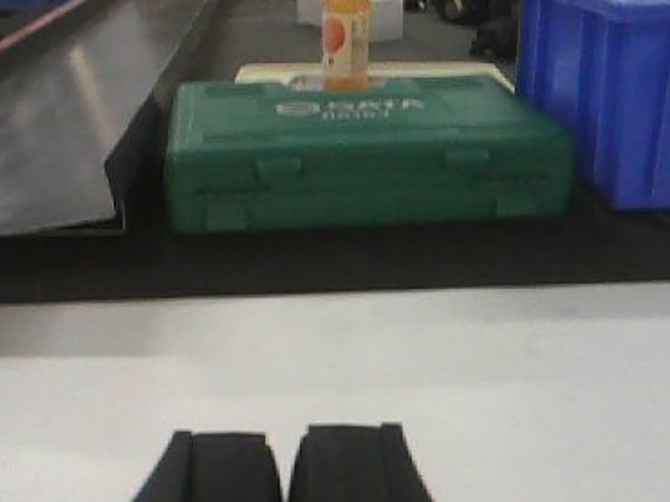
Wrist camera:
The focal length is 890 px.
Question: What distance separates pixel (531, 466) from the camera, in centimeters?
Answer: It's about 51.1 cm away.

Question: Compare the depth of pixel (114, 206) and pixel (44, 470). Which is farther?
Answer: Pixel (114, 206) is deeper.

Question: Judging by depth only, is pixel (316, 295) nearer to the viewer than pixel (235, 470)? Write 1 for yes and 0 for no.
Answer: 0

Question: Say how far pixel (531, 466) is from pixel (316, 295). Use centimeters.
Answer: Roughly 26.5 cm.

Question: Determine whether pixel (631, 85) is located at a distance greater than 100 cm from the camera. Write 1 for yes and 0 for no.
Answer: 0

Question: How far are pixel (44, 470) and pixel (235, 470) from each other, in centimeters?
Answer: I'd say 43.5 cm.

Question: What's the camera depth reading for pixel (380, 488), in centimeters?
Answer: Roughly 10.1 cm.

Question: Let me check the distance from pixel (380, 488) to pixel (114, 206). Use centimeters.
Answer: roughly 55.6 cm

